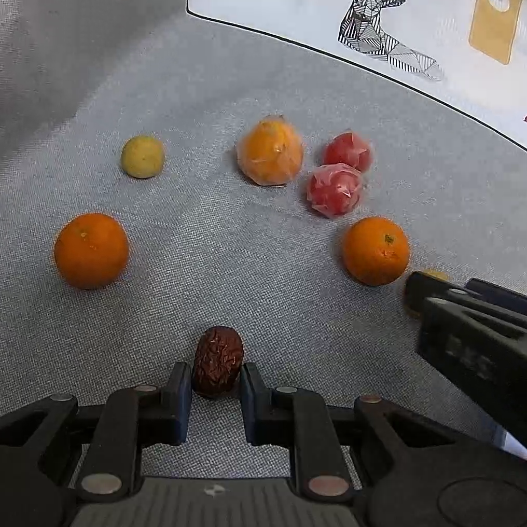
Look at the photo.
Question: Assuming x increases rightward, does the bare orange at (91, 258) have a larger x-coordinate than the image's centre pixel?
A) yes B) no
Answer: B

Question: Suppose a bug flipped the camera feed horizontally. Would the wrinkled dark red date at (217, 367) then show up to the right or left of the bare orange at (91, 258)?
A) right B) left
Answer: B

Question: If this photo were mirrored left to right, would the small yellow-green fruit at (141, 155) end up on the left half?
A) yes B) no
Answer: B

